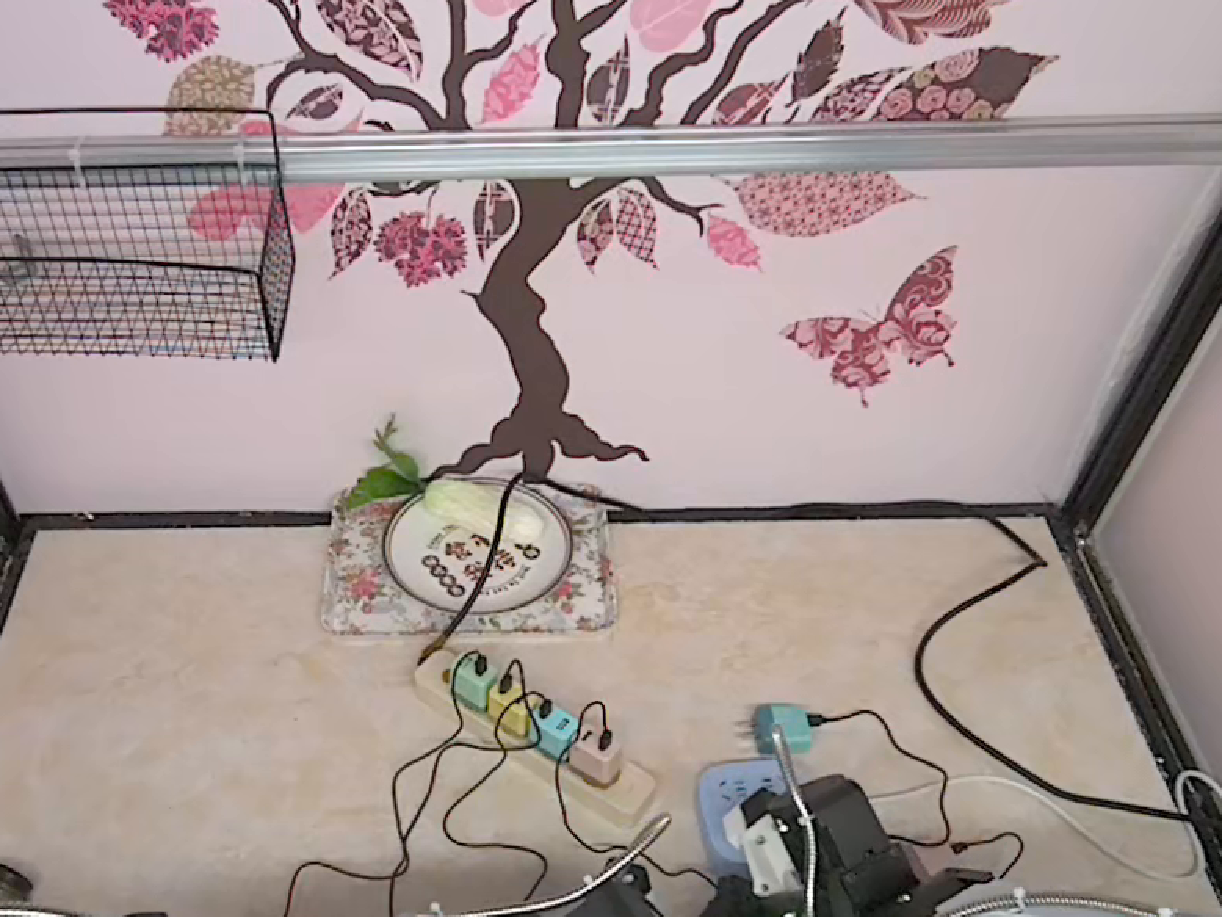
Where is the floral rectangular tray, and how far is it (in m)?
(359, 593), 1.159 m
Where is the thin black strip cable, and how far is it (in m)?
(527, 482), 1.233 m
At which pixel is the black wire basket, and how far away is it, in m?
(25, 232), 0.955 m
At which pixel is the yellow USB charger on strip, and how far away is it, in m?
(511, 721), 0.992 m
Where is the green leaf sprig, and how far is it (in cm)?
(398, 477), 120.6 cm
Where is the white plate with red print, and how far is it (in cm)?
(437, 560), 118.2 cm
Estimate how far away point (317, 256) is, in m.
1.034
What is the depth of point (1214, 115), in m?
0.951
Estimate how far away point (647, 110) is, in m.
0.949
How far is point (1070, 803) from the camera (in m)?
1.009
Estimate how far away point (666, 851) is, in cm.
98.2
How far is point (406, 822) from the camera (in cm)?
99.9
